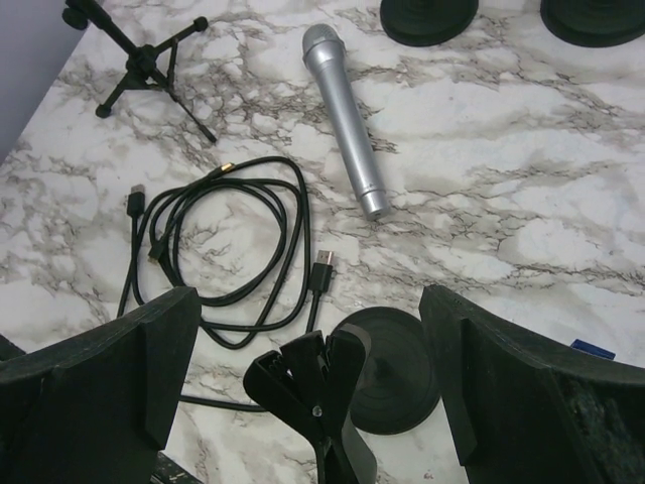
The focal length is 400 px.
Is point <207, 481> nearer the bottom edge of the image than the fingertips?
Yes.
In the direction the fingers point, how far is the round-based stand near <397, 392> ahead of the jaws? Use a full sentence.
Along the gripper's pointing direction, the round-based stand near <397, 392> lies ahead of the fingertips by 3.8 centimeters.
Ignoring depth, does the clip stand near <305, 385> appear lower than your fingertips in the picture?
Yes.
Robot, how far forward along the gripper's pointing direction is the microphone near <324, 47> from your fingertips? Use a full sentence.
Only counting the approach direction, the microphone near <324, 47> is forward of the fingertip plane by 35.5 centimeters.
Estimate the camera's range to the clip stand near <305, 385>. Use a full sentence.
The range from the camera to the clip stand near <305, 385> is 15.2 centimeters.
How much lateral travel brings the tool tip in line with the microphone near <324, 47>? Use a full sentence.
Centering the tool tip on the microphone near <324, 47> calls for a sideways translation of 0.7 centimeters to the right.
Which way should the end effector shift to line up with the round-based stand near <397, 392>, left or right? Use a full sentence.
To line up with the round-based stand near <397, 392>, the gripper must shift right.
